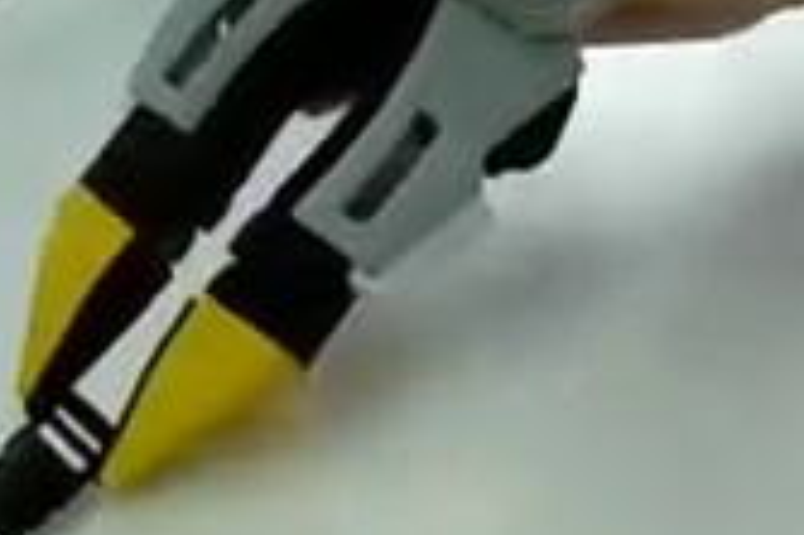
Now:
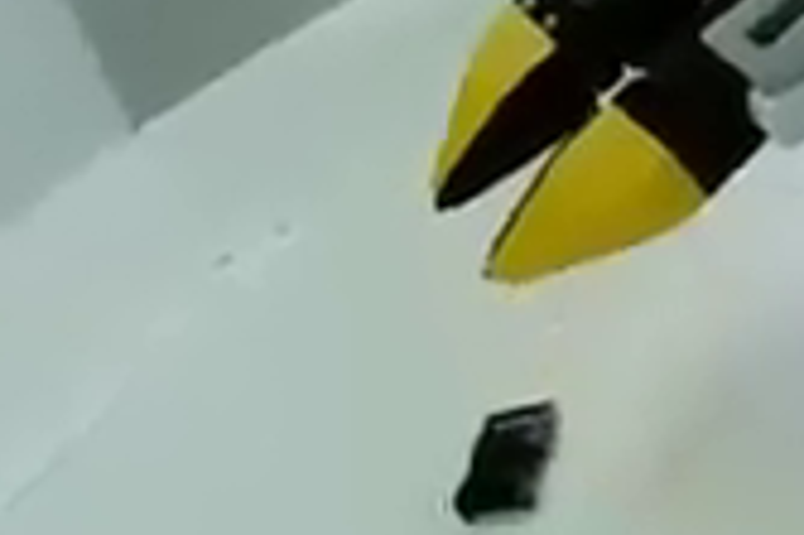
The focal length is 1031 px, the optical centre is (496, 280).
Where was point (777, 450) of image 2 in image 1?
[336, 462]
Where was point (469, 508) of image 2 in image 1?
out of view
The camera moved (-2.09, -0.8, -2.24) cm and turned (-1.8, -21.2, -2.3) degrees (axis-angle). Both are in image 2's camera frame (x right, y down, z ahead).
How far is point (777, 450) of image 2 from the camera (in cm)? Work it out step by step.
Same point in image 1: (336, 462)
Lens distortion: too large to triangulate
Depth ≈ 22.3 cm
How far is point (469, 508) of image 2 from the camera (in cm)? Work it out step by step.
Same point in image 1: out of view, so can't triangulate
Depth ≈ 24.6 cm
